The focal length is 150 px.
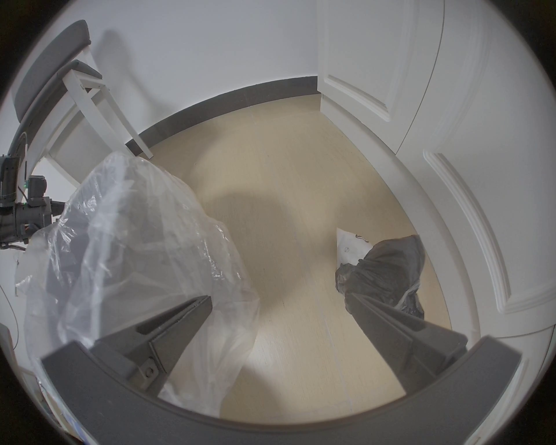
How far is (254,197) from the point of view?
34.6 centimetres

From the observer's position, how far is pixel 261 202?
337 millimetres

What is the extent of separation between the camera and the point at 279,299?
24.7 cm

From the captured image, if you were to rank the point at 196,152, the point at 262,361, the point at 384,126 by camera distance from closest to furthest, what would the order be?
the point at 262,361
the point at 384,126
the point at 196,152

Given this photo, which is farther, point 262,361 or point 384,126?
point 384,126

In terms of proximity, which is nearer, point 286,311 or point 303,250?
point 286,311

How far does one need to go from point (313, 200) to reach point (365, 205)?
0.120 meters

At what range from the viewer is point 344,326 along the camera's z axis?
8.38 inches

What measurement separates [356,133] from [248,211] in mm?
375

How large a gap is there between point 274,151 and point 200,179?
0.759 ft

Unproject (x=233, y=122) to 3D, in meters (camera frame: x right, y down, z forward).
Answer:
(-0.181, -0.414, 0.531)

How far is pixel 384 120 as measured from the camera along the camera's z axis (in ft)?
0.774

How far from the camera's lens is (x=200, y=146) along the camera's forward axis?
48.2cm

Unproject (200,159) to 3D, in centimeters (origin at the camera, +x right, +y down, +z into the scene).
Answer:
(-25.9, -21.4, 44.3)

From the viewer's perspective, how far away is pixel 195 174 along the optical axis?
1.347 feet

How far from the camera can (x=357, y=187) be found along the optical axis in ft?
1.082

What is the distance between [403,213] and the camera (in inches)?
11.31

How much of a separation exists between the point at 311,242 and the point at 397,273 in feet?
0.607

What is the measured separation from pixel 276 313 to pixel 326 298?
0.090 meters

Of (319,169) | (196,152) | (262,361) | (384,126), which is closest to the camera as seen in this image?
(262,361)

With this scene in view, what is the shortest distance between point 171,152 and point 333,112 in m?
0.638

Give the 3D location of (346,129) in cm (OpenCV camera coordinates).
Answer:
(21.6, -29.8, 39.8)

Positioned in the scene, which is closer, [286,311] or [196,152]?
[286,311]
